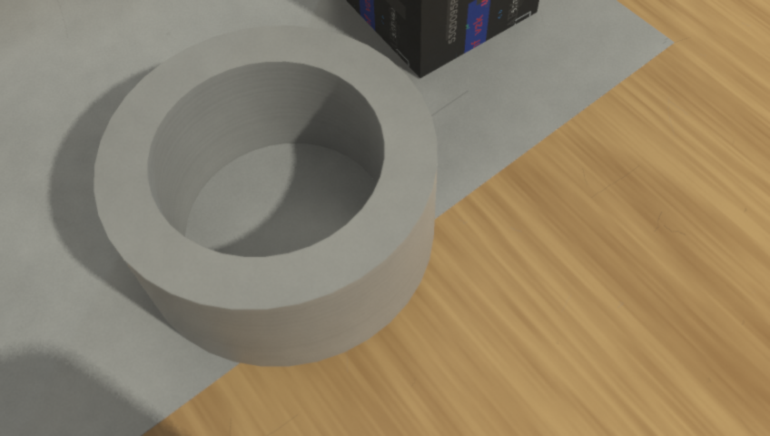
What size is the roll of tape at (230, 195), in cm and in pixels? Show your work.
Physical size ≈ 10.6 cm
Opposite edges: (94, 195), (435, 195)
Size in pixels = 435 - 94 = 341 px
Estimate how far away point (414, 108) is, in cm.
25.4
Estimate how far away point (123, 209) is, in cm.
23.8
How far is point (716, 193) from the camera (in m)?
0.291
